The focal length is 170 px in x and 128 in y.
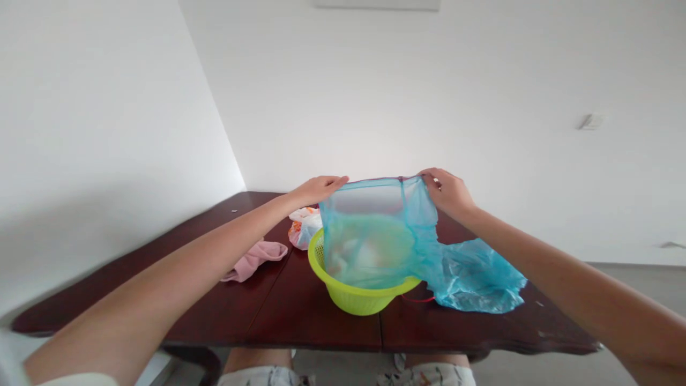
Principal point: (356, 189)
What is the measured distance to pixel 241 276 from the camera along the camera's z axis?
0.45 meters

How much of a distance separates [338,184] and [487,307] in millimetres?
584

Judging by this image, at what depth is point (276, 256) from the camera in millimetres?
525

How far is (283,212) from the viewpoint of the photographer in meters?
0.34

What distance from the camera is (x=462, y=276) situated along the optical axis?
51.4cm

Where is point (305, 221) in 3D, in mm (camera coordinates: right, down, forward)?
(-193, 157, 625)

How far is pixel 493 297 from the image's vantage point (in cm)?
46.7

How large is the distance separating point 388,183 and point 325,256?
0.923 ft

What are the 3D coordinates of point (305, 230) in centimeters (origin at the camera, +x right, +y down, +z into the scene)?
(-18.4, 18.9, 59.0)

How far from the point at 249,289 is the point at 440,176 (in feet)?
2.20

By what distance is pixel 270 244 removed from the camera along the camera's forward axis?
56.3 centimetres

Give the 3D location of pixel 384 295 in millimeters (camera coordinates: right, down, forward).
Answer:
(45, 230, 275)

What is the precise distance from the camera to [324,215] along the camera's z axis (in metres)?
0.42

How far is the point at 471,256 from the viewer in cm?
57.5

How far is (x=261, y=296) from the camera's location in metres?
0.49
